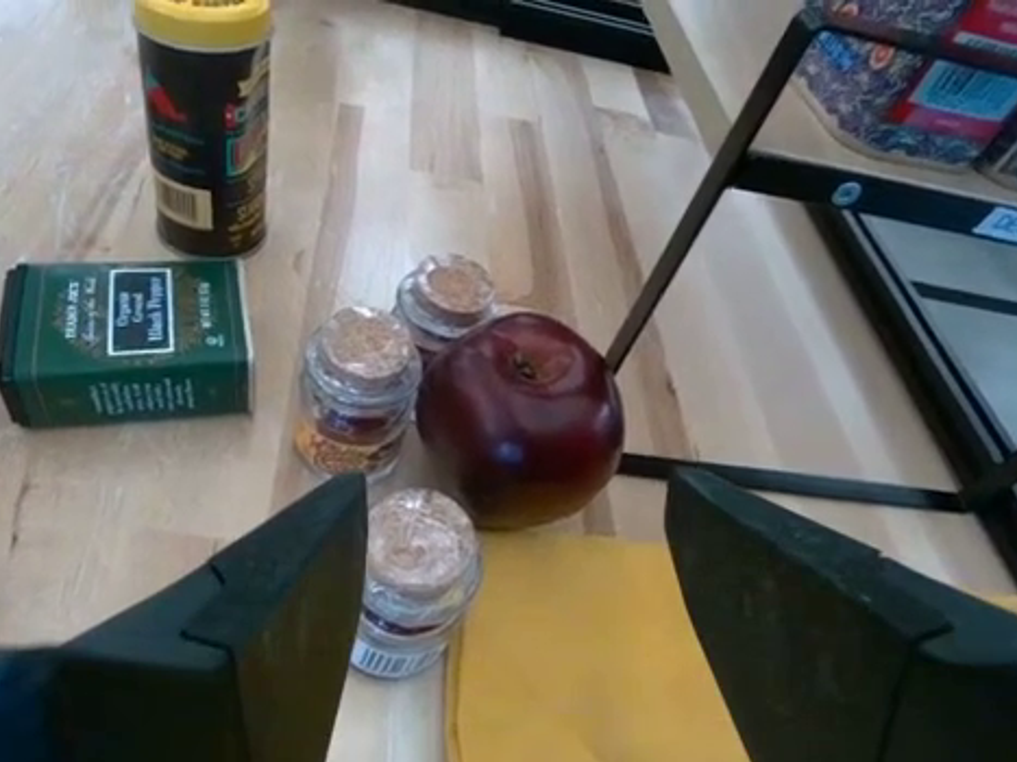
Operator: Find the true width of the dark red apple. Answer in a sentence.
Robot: The dark red apple has a width of 2.4 inches.
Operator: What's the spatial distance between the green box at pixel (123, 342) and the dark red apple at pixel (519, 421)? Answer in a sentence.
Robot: The straight-line distance between the green box and the dark red apple is 5.4 inches.
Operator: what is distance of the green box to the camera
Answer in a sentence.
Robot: The distance from the camera to the green box is 9.5 inches.
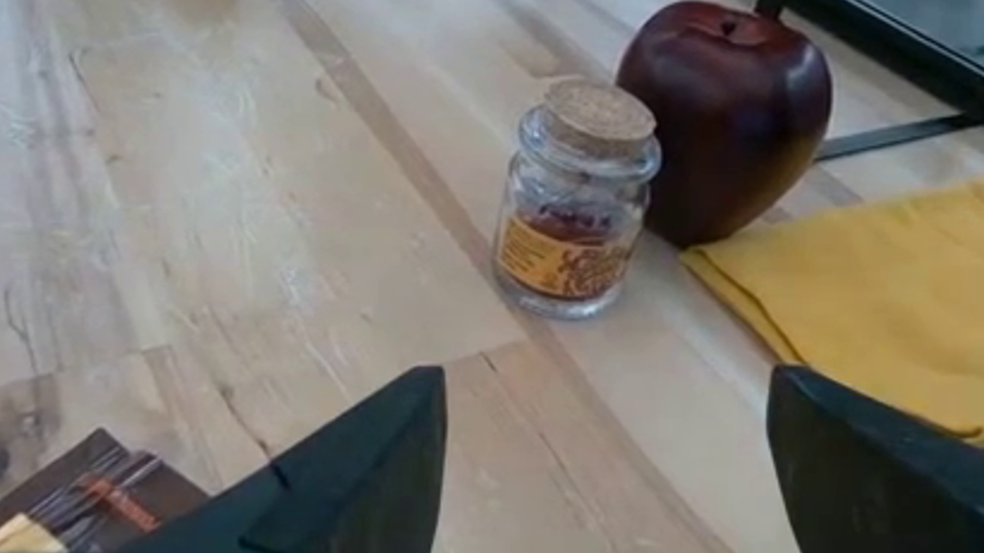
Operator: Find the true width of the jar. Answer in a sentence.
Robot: The jar has a width of 1.5 inches.
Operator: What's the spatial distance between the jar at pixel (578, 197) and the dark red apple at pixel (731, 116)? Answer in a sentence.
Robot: The straight-line distance between the jar and the dark red apple is 2.2 inches.
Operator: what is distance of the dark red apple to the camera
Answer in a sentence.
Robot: The distance from the camera to the dark red apple is 8.8 inches.
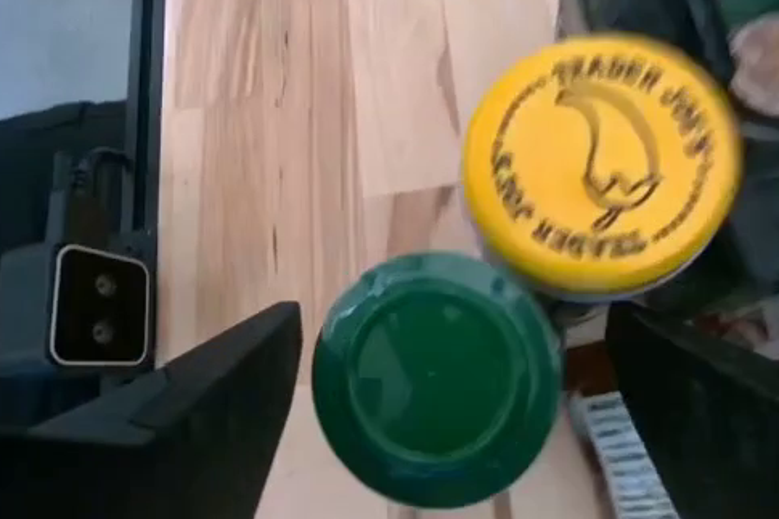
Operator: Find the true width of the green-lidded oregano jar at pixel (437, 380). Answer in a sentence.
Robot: The green-lidded oregano jar at pixel (437, 380) has a width of 1.7 inches.
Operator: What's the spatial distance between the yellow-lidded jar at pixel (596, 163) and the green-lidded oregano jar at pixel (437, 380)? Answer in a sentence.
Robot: The straight-line distance between the yellow-lidded jar at pixel (596, 163) and the green-lidded oregano jar at pixel (437, 380) is 1.9 inches.
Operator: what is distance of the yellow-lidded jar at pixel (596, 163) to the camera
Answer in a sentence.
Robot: The distance from the camera to the yellow-lidded jar at pixel (596, 163) is 3.7 inches.
